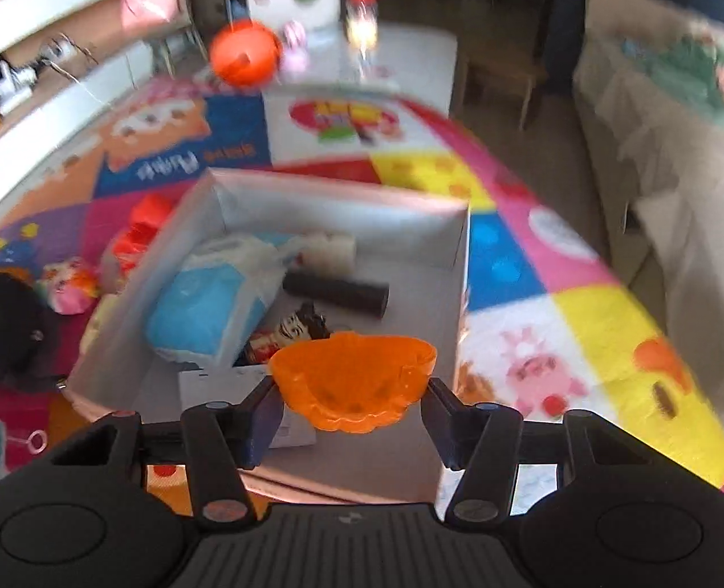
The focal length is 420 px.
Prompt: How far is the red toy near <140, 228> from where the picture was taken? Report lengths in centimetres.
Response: 28.9

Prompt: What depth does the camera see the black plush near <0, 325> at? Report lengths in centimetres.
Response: 21.9

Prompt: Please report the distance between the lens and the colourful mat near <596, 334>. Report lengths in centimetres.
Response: 28.3

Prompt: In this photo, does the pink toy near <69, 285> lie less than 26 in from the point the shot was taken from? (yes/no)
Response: Yes

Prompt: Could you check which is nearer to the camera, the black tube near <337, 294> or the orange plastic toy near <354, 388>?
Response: orange plastic toy

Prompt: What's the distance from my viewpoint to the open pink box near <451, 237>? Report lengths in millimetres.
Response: 288

